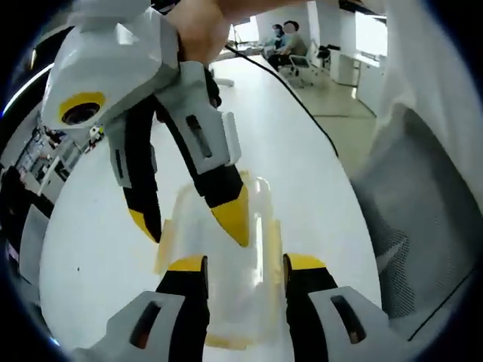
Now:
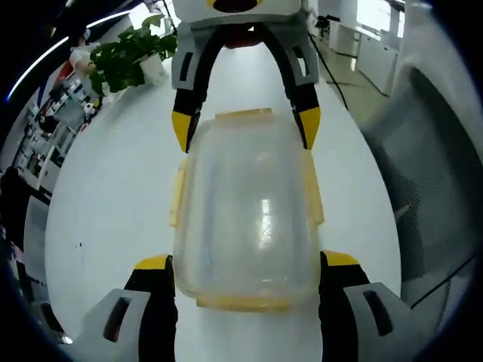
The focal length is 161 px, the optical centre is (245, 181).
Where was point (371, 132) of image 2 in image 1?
[362, 181]
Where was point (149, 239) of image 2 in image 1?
[137, 278]
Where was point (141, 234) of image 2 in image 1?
[131, 272]
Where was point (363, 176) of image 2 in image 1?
[346, 232]
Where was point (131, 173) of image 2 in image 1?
[125, 212]
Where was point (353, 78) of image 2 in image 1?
[353, 109]
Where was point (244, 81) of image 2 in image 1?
[237, 127]
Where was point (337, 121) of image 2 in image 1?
[325, 172]
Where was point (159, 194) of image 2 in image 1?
[148, 240]
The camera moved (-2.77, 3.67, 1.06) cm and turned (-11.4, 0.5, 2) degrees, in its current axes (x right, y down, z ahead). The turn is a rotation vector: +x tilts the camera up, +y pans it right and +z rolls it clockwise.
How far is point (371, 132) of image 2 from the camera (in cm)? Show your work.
Same point in image 1: (362, 181)
Lens distortion: too large to triangulate
Estimated depth ≈ 20.8 cm
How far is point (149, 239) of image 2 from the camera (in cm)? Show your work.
Same point in image 1: (137, 278)
Lens distortion: too large to triangulate
Estimated depth ≈ 18.6 cm
